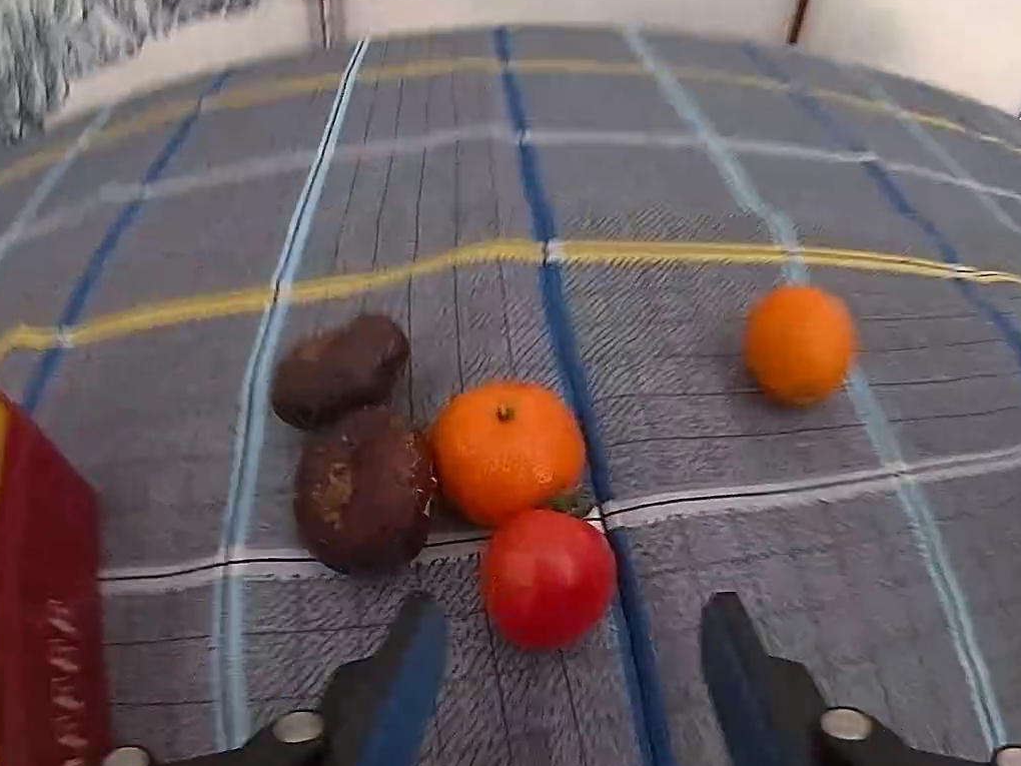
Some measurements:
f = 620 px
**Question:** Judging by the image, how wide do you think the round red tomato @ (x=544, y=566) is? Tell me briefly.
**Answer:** 2.9 cm or so.

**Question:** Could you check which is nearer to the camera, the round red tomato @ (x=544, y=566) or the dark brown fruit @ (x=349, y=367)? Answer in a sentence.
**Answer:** That's the round red tomato.

